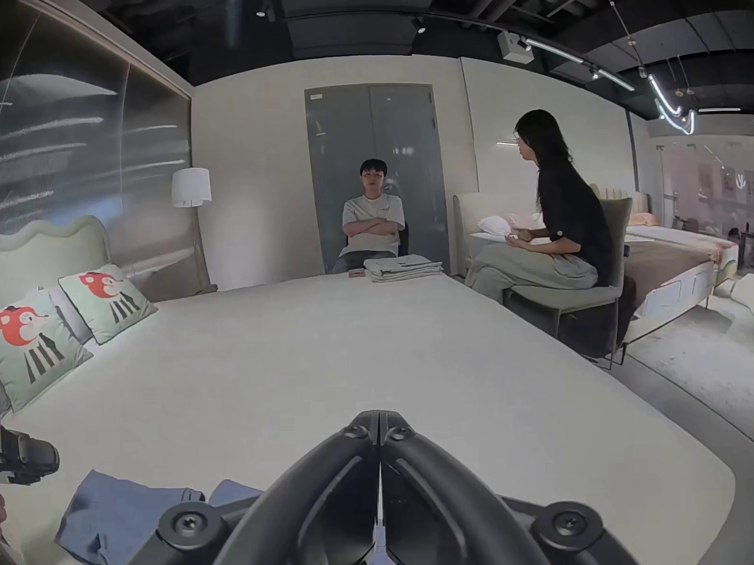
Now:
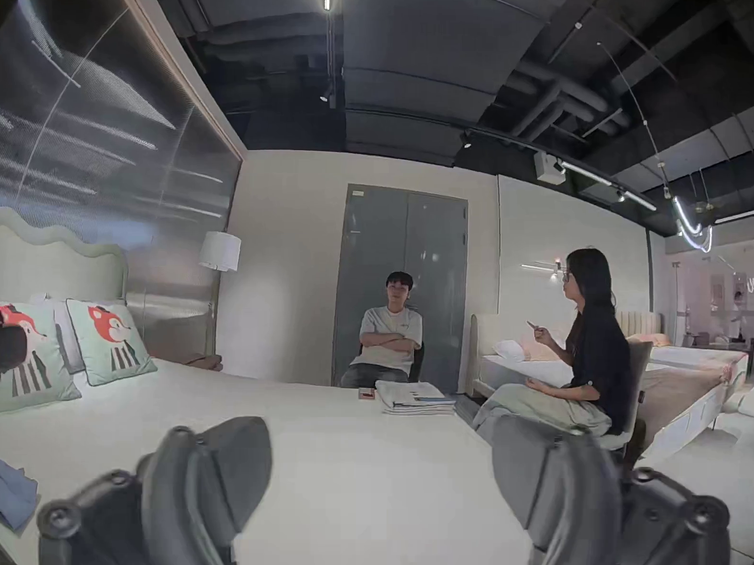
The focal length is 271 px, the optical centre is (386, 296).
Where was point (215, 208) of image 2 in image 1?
[175, 155]
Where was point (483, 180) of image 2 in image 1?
[445, 64]
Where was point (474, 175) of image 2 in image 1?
[435, 60]
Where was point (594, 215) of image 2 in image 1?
[568, 93]
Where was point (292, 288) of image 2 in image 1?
[270, 204]
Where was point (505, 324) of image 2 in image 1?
[488, 203]
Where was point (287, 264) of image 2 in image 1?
[260, 183]
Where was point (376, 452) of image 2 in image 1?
[369, 310]
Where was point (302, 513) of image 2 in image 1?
[304, 366]
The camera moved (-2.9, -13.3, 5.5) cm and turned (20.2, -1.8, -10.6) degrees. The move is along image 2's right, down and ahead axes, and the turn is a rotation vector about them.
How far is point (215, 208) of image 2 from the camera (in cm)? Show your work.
In image 1: (175, 155)
Lens distortion: too large to triangulate
Depth: about 244.0 cm
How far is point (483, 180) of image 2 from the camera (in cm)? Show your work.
In image 1: (445, 64)
Lens distortion: too large to triangulate
Depth: about 313.8 cm
